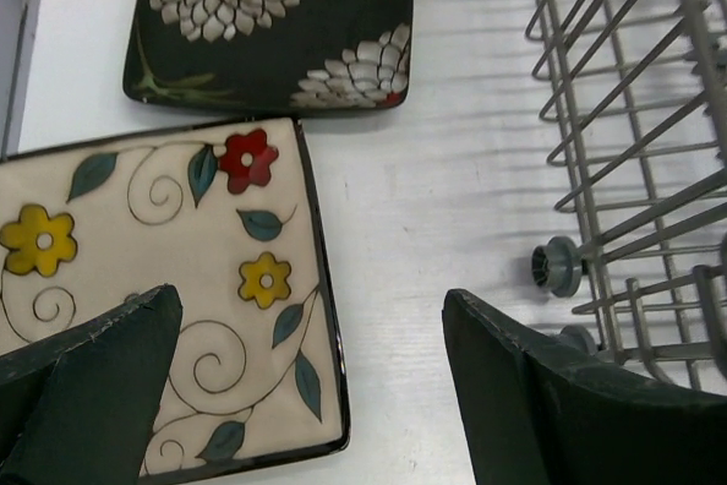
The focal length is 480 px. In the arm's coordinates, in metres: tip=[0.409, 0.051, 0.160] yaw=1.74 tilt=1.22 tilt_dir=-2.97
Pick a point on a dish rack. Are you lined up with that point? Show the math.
Dish rack: pixel (660, 105)
Where the gripper would land, going straight down: (320, 349)
Gap right in the picture ≈ 0.225 m
Gap up in the picture ≈ 0.158 m
Picture right, in the arm's axes = (cos(yaw), sin(yaw)) = (cos(1.74), sin(1.74)) = (-0.168, 0.986)
Picture up, in the arm's axes = (-sin(yaw), cos(yaw)) = (-0.986, -0.168)
Move = gap right * picture right + gap up * picture up = 0.225 * (-0.168, 0.986) + 0.158 * (-0.986, -0.168) = (-0.194, 0.195) m
Goal = tip + move = (0.409, 0.051) + (-0.194, 0.195) = (0.215, 0.246) m
Length of the move = sqrt((-0.194)^2 + 0.195^2) = 0.275 m
Lined up (within 0.02 m)? 0.275 >= 0.02, so no
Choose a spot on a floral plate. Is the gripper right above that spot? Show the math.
Floral plate: pixel (257, 28)
Where the gripper would land, going straight down: (320, 349)
Gap right in the picture ≈ -0.047 m
Gap up in the picture ≈ 0.227 m
Picture right, in the arm's axes = (cos(yaw), sin(yaw)) = (cos(1.74), sin(1.74)) = (-0.168, 0.986)
Picture up, in the arm's axes = (-sin(yaw), cos(yaw)) = (-0.986, -0.168)
Move = gap right * picture right + gap up * picture up = -0.047 * (-0.168, 0.986) + 0.227 * (-0.986, -0.168) = (-0.216, -0.084) m
Goal = tip + move = (0.409, 0.051) + (-0.216, -0.084) = (0.193, -0.033) m
Length of the move = sqrt((-0.216)^2 + (-0.084)^2) = 0.232 m
Lined up (within 0.02 m)? 0.232 >= 0.02, so no
